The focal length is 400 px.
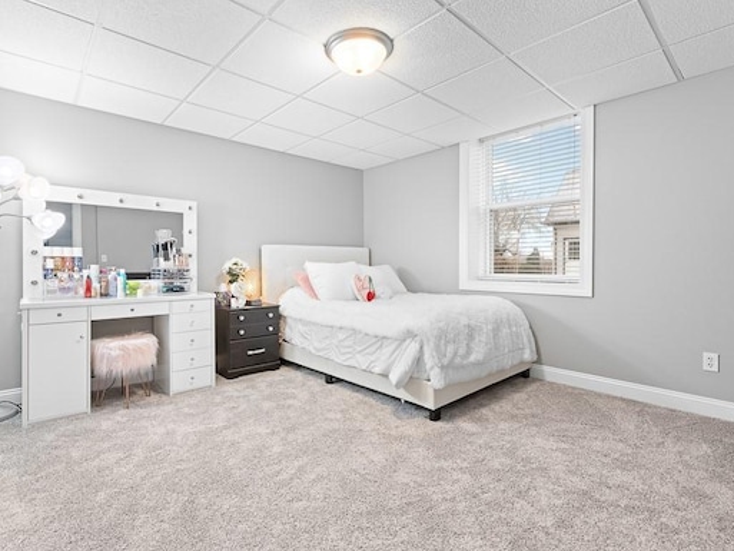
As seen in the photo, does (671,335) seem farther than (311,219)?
No

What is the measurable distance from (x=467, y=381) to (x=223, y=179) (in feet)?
9.99

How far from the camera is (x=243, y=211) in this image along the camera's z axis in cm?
426

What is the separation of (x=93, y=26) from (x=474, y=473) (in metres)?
3.15

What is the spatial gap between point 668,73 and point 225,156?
12.3 ft

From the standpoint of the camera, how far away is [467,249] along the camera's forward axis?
434cm

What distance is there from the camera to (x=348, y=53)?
233 cm

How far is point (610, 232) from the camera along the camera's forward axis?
3404 mm

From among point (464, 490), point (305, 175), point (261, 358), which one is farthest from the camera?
point (305, 175)

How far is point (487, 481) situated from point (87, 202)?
11.5ft

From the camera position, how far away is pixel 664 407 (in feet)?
10.2

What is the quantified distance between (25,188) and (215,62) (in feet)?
5.49

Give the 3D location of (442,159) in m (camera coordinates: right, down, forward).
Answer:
(0.84, -1.30, 4.55)

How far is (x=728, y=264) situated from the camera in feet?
9.44

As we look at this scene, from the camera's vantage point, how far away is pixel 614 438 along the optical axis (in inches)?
99.7

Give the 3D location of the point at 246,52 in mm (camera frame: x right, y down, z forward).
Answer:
(-753, -1393, 2451)

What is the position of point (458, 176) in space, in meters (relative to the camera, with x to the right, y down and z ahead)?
(0.98, -1.07, 4.40)

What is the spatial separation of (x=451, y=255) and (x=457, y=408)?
194cm

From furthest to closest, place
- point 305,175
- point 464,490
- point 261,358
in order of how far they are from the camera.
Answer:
1. point 305,175
2. point 261,358
3. point 464,490

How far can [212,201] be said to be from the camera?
13.1 feet

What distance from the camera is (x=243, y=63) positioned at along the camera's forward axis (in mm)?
2585

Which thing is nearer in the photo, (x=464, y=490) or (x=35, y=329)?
(x=464, y=490)

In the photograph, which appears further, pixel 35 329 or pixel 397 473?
pixel 35 329
